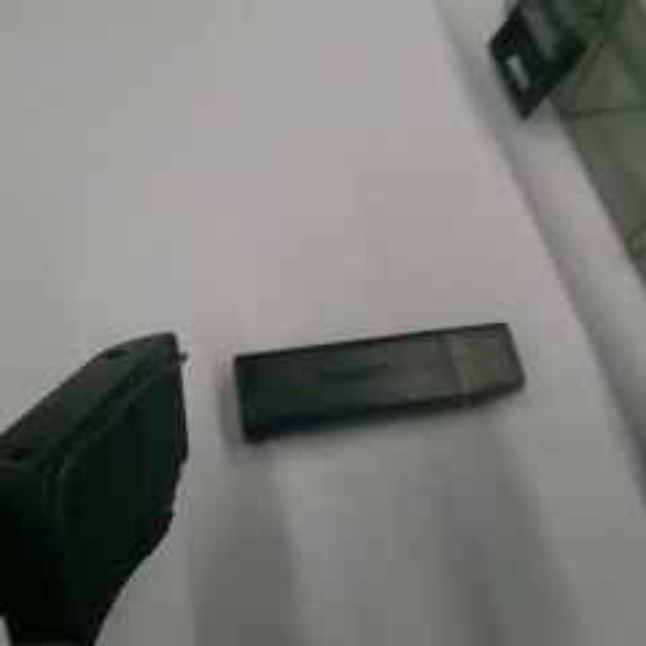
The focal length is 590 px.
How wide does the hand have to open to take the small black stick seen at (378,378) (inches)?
0.6in.
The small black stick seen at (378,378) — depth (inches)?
4.8in.
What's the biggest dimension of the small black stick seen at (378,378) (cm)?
6.0cm.
